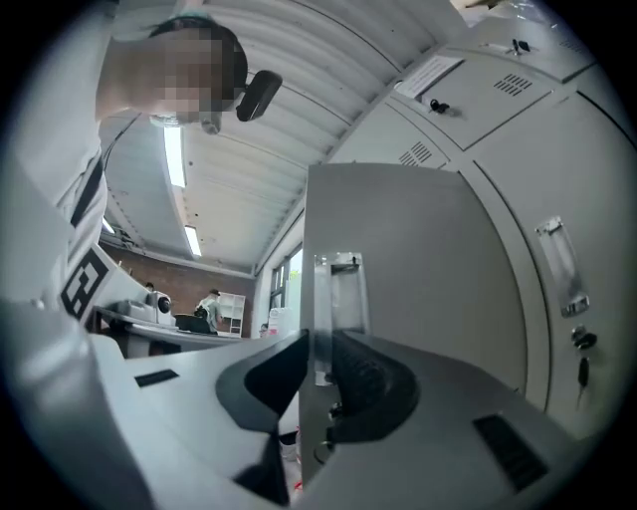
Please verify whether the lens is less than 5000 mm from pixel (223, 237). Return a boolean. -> True
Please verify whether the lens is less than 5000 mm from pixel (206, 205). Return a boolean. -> True
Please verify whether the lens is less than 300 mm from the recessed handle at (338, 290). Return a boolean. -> True
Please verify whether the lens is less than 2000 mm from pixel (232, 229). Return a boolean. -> False
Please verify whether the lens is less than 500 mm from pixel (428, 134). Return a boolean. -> True
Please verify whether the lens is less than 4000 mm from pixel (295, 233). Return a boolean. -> True
